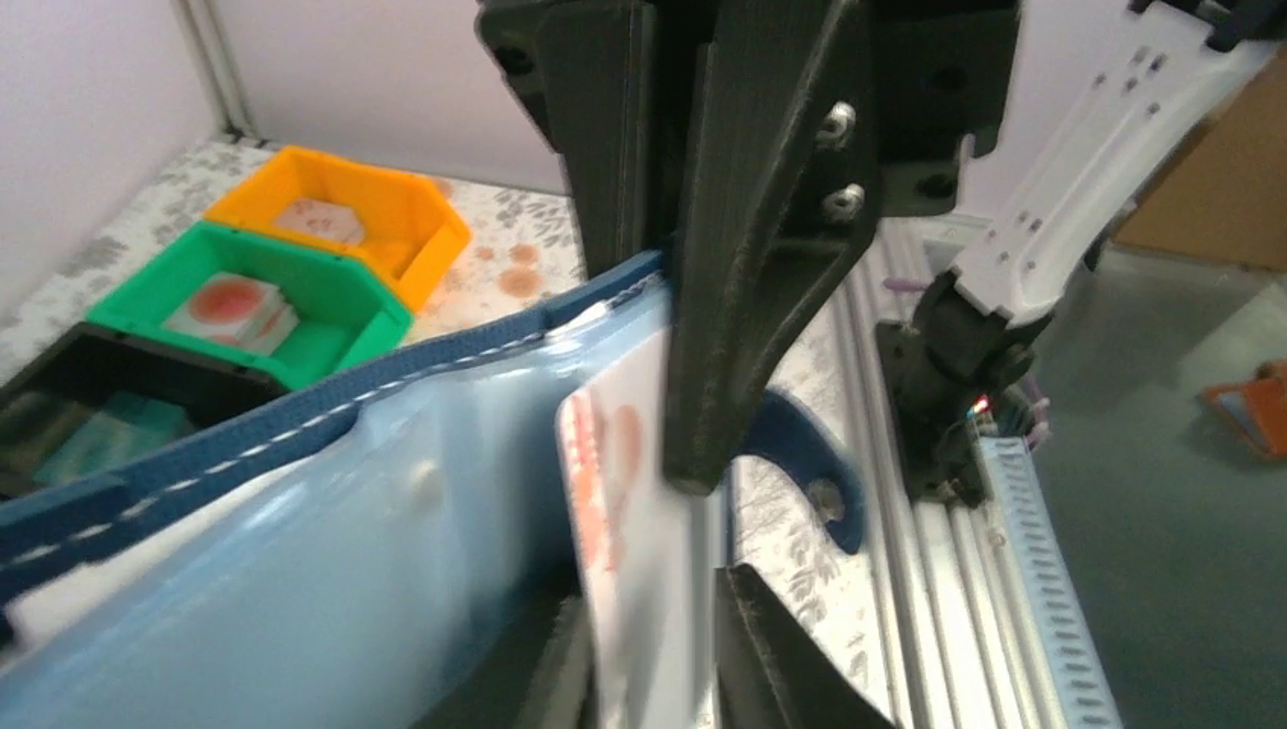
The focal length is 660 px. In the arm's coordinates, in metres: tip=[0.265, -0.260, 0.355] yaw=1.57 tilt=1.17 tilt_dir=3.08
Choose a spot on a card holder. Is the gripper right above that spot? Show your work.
Card holder: pixel (304, 577)
Where the gripper would land: (657, 604)
Gap right in the image ≈ -0.037 m
Gap up in the image ≈ -0.012 m, after correcting for the viewing angle (in raw pixels, the point is above the landing spot)
Image right, in the arm's axes = (cos(yaw), sin(yaw)) = (cos(1.57), sin(1.57)) = (0.001, 1.000)
Image up, in the arm's axes = (-sin(yaw), cos(yaw)) = (-1.000, 0.001)
Move = gap right × image right + gap up × image up = -0.037 × (0.001, 1.000) + (-0.012) × (-1.000, 0.001) = (0.012, -0.037) m
Target = tip + move = (0.265, -0.260) + (0.012, -0.037) = (0.277, -0.297) m
Distance to move = √(0.012² + (-0.037)²) = 0.039 m
Lined up (within 0.02 m)? 0.039 ≥ 0.02, so no
